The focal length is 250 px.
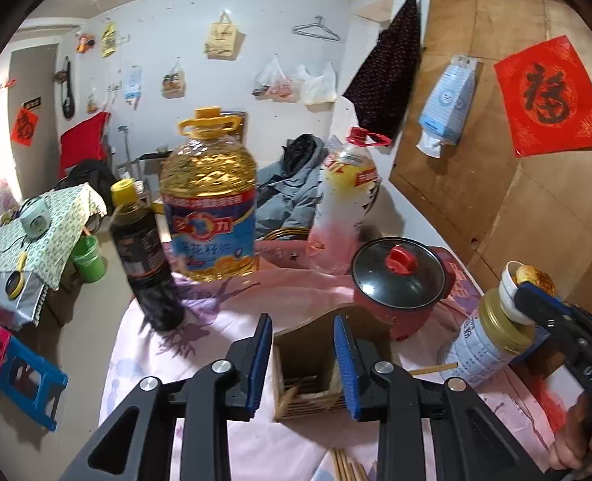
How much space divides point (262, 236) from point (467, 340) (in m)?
0.806

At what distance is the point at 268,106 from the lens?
6.727 feet

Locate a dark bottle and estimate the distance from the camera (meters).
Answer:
[148, 259], 0.299 meters

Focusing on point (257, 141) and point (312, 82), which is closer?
point (312, 82)

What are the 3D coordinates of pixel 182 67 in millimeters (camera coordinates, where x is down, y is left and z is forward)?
(-1595, 1040, 1649)

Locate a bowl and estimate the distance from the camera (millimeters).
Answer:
[509,297], 249 millimeters

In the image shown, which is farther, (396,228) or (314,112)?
(314,112)

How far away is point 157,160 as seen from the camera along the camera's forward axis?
6.496 ft

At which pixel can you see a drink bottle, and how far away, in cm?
(343,195), 40.4 cm

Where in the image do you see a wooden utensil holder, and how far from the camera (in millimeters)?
[303,359], 266 millimeters

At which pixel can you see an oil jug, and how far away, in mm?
(209, 211), 357 mm

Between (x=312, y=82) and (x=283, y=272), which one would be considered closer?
(x=283, y=272)

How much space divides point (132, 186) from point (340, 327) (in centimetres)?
30.0

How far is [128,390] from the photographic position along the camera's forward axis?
269mm

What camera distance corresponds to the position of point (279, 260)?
0.573 m

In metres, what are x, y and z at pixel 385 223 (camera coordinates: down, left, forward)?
(-0.092, -0.468, 1.223)

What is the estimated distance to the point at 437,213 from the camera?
82.1 centimetres

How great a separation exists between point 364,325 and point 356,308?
3.6cm

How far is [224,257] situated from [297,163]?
2.624 feet

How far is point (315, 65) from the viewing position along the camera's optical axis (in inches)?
71.86

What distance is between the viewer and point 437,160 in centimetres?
80.3

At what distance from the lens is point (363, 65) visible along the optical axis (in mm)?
919

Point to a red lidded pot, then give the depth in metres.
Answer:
(398, 283), 0.357 metres
